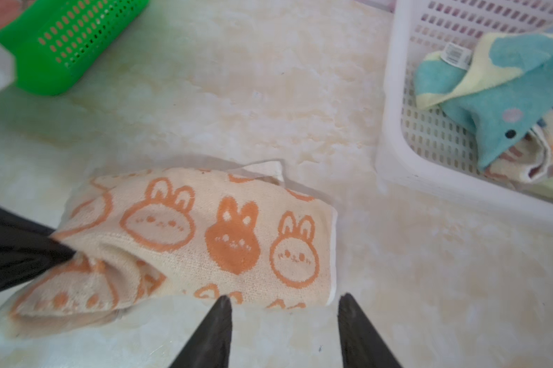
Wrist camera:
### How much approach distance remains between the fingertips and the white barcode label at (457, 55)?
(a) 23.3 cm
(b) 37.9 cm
a

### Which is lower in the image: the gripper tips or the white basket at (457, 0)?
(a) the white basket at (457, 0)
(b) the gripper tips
b

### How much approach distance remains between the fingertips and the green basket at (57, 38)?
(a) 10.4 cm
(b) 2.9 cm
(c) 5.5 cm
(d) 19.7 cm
d

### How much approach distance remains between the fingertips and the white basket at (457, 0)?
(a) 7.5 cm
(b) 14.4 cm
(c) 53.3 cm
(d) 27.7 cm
d

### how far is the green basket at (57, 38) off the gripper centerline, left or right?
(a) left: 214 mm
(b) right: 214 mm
a

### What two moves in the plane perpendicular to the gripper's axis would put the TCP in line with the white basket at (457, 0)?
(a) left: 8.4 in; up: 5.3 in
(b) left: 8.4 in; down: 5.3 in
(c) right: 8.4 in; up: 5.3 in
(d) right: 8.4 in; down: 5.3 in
c

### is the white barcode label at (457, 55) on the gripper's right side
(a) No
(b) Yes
b

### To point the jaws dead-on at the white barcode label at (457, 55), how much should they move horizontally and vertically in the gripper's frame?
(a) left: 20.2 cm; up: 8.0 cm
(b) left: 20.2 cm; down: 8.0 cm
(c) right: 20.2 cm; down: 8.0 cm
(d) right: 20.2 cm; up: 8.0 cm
d

